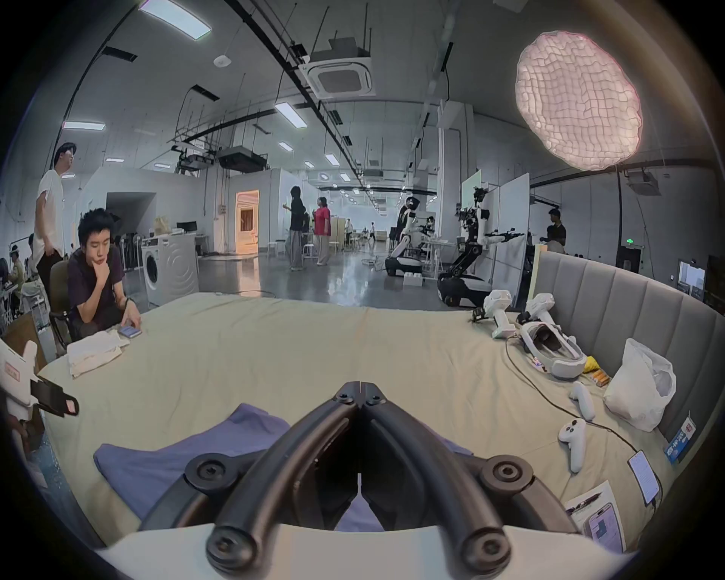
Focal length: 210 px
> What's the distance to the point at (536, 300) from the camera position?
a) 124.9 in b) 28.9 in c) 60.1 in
b
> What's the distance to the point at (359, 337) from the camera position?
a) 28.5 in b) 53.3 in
a
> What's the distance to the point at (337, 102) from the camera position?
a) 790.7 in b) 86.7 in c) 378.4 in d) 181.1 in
d
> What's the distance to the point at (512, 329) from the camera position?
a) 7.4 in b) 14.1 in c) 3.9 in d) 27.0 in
d
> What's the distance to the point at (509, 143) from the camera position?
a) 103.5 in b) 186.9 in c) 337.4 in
b
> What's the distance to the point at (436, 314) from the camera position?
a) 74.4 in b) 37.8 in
b
